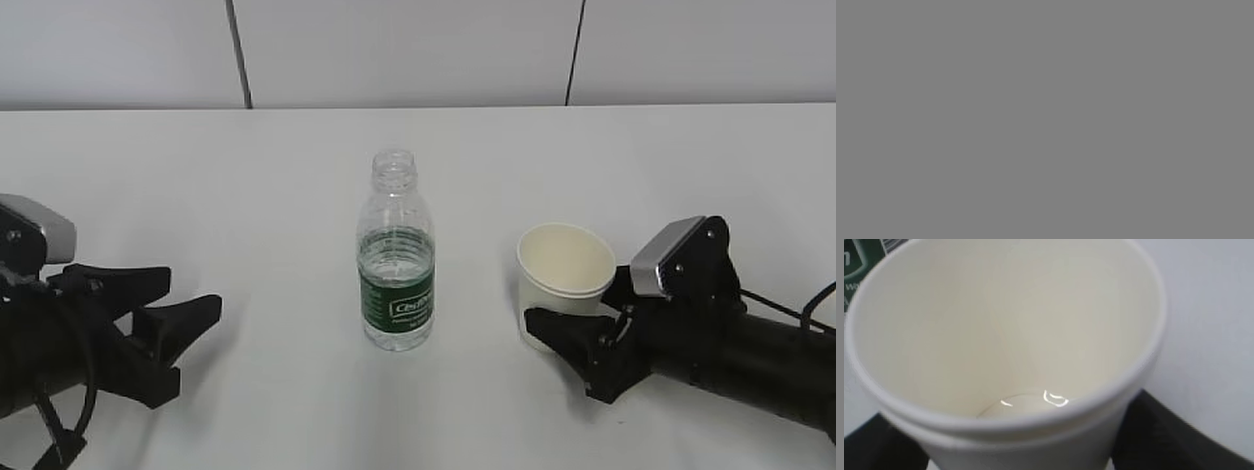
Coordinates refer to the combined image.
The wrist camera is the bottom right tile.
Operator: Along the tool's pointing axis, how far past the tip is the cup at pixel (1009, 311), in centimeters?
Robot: around 1.3 centimeters
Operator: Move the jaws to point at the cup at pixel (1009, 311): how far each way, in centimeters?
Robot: left 0.4 centimeters, up 2.8 centimeters
